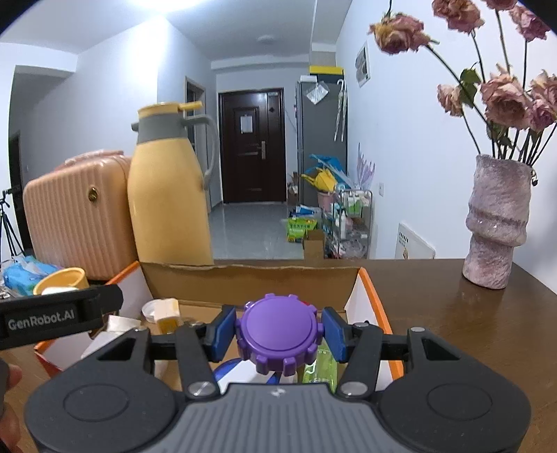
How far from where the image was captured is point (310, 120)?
255.9 cm

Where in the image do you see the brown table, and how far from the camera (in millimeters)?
(470,331), 274 millimeters

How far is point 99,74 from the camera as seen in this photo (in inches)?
75.65

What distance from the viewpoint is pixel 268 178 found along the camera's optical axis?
14.342 ft

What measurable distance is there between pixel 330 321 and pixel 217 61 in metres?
4.83

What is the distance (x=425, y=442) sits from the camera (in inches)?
1.36

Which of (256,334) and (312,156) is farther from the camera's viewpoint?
(312,156)

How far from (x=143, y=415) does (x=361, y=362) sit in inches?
2.38

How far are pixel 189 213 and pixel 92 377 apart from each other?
1.204 ft

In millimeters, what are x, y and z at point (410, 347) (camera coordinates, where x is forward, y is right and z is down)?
(76, 45, 32)

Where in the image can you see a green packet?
(320, 366)

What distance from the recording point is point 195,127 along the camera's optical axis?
343.6 cm

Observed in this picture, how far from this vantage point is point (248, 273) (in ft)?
1.11

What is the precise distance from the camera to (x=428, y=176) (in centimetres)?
98.9

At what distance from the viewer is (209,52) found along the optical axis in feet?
10.01

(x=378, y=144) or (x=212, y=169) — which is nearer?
(x=212, y=169)

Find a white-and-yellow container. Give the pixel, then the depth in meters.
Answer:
(162, 312), 0.281 meters

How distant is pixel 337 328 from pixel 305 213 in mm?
2709

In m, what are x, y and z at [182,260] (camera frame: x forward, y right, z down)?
(0.404, -0.158, 0.014)

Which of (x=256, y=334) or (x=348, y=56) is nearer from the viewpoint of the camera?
(x=256, y=334)
